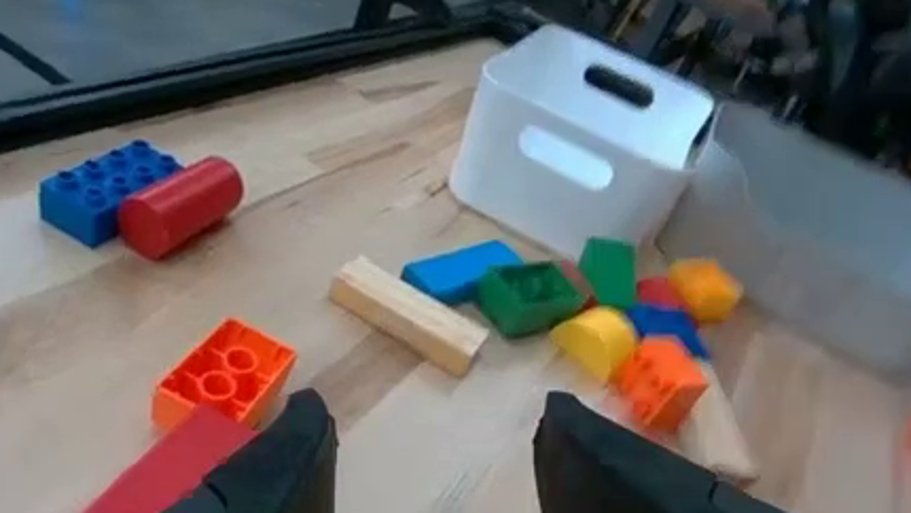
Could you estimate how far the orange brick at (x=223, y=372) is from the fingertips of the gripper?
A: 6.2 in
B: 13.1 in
A
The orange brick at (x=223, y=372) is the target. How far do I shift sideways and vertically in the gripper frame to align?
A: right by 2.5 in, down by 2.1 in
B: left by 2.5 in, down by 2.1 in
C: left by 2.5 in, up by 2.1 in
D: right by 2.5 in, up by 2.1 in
B
